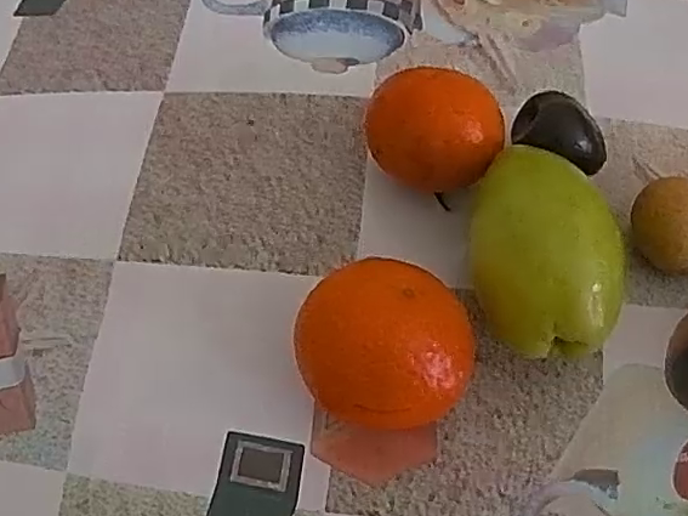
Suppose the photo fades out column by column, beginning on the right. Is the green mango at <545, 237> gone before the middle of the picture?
yes
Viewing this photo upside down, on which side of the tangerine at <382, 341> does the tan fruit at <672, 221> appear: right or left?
left
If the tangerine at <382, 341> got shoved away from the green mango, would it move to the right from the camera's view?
no
